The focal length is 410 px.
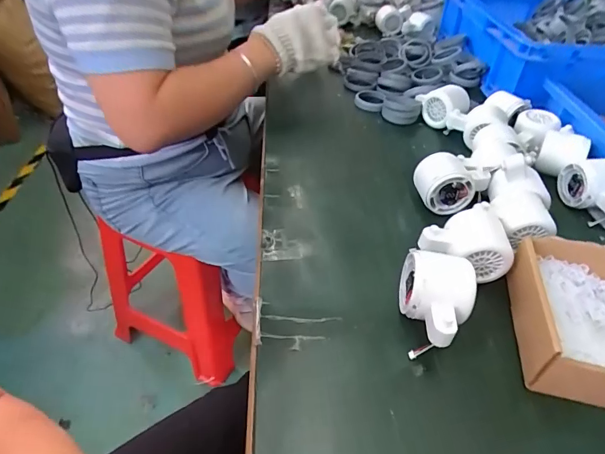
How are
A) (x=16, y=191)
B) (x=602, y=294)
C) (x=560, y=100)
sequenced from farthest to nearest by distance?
(x=16, y=191)
(x=560, y=100)
(x=602, y=294)

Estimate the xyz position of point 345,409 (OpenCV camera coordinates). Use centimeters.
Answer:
(3.2, 13.3, 29.7)

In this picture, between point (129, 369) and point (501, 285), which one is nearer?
point (501, 285)

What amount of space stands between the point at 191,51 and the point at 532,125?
0.500 m

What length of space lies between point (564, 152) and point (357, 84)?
1.185 feet

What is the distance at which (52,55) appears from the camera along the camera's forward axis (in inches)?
23.05

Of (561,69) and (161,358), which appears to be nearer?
(561,69)

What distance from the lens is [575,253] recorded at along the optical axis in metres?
0.377

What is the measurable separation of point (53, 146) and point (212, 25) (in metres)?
0.364

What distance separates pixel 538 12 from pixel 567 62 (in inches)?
13.94

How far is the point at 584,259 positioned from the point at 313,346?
27.0cm

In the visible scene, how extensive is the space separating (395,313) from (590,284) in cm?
19.2

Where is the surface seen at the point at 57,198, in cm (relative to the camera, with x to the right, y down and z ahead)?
(-93.1, -10.9, 159.9)

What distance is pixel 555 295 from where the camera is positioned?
1.191 ft

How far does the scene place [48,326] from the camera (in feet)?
3.910

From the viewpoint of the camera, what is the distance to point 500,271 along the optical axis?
382 millimetres

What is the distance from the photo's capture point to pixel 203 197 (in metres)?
0.715

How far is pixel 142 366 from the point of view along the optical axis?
112.2 centimetres

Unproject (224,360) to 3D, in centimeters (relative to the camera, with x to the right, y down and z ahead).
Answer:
(-20.2, 34.5, 106.9)

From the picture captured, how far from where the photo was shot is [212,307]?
3.469 feet

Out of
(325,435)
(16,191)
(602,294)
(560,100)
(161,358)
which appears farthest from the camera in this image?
(16,191)

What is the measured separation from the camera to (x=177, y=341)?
106.9cm
